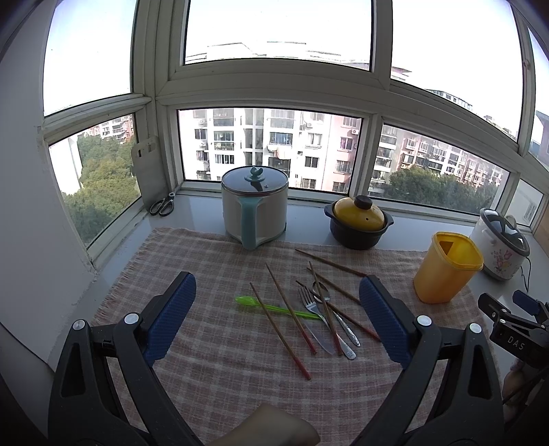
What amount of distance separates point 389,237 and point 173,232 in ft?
2.109

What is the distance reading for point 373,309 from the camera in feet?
0.300

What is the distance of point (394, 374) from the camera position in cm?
24.8

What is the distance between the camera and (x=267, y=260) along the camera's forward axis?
19.24 inches

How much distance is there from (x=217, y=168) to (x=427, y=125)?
0.745 m

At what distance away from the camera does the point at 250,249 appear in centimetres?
51.5

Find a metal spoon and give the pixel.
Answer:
(335, 314)

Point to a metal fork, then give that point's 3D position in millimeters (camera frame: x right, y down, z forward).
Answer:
(310, 306), at (70, 176, 386)

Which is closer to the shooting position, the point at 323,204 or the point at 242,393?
the point at 242,393

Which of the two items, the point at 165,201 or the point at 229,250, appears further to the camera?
the point at 165,201

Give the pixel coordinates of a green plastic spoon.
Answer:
[275,308]

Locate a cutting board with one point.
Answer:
(149, 172)

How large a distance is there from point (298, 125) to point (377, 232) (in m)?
0.403

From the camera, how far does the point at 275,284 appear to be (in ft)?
1.414

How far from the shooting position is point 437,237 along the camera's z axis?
14.79 inches

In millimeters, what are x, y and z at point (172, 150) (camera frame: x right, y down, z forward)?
(-369, -238, 675)

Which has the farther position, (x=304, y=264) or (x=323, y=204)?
(x=323, y=204)

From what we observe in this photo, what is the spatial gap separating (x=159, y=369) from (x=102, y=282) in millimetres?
280

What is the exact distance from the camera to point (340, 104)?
1.700 ft

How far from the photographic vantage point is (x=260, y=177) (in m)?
0.515

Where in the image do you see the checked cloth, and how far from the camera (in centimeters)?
[223,371], 26.7 centimeters

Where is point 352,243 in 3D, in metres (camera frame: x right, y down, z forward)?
(0.197, 0.068, 0.511)
